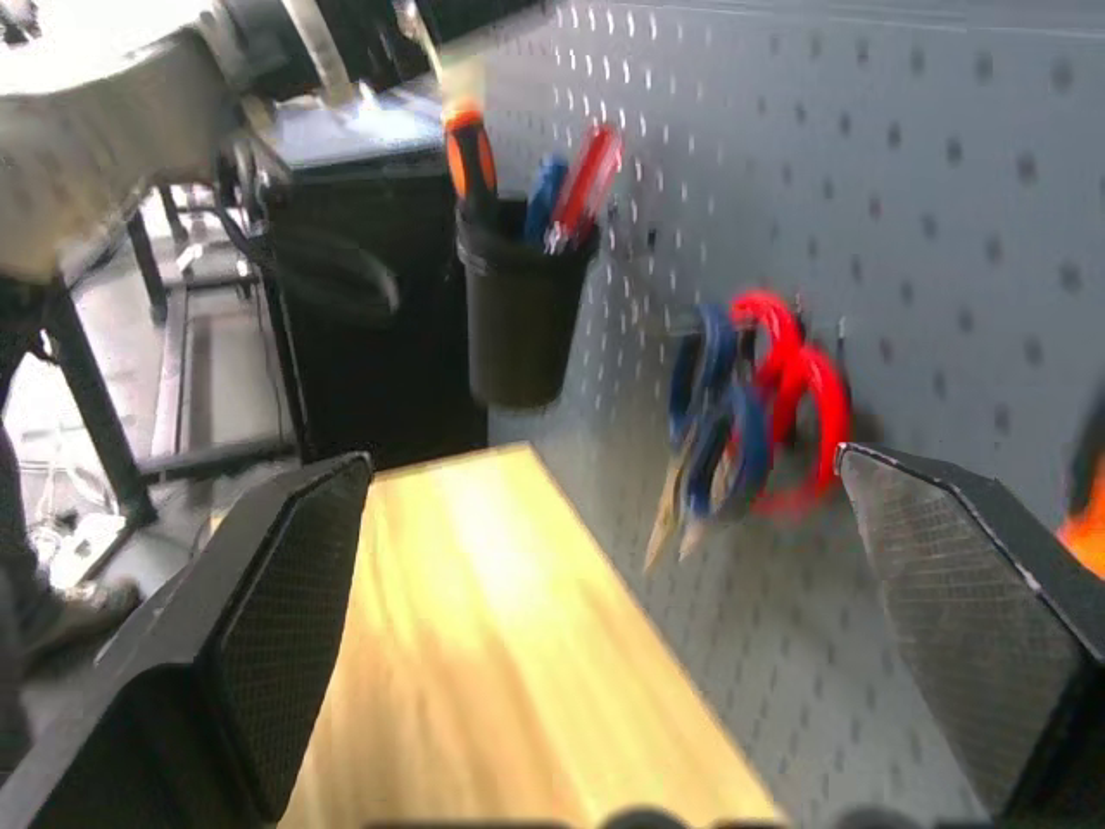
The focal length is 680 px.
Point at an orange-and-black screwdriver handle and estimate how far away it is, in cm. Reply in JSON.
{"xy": [470, 154], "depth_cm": 35.8}
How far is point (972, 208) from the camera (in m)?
0.204
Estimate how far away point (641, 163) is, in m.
0.371
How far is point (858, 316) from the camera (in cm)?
25.1
